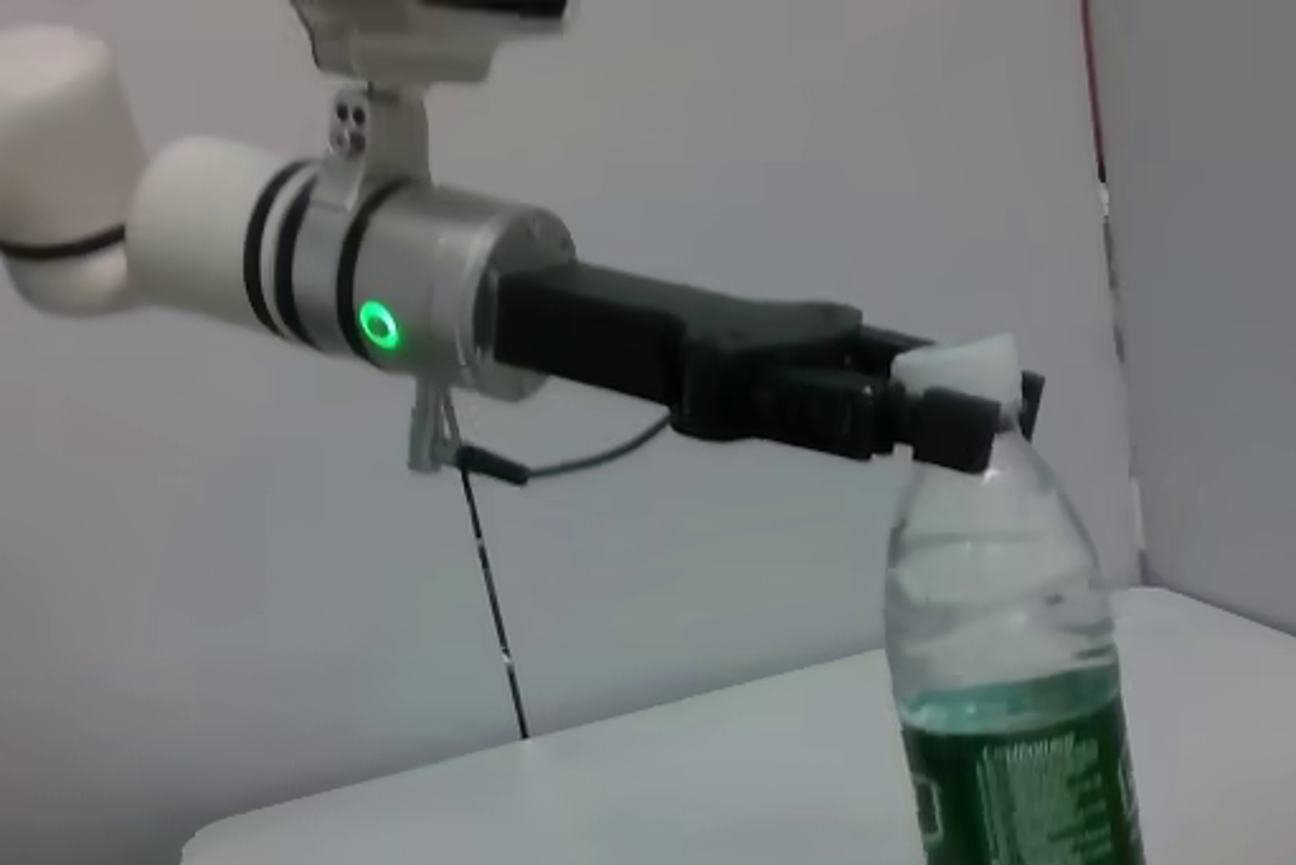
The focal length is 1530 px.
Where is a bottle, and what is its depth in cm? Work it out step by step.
Pixel: (1000, 627)
Opposite edges: (897, 693), (1116, 662)
Size in the image = sqrt((1116 - 897)**2 + (693 - 662)**2) = 221 px
Actual size ~ 5.7 cm
Distance from the camera = focal length * actual size / size in the image = 1530 * 5.7 / 221 = 39.5 cm
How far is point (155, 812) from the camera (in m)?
0.847
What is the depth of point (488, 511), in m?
0.853
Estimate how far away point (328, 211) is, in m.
0.434
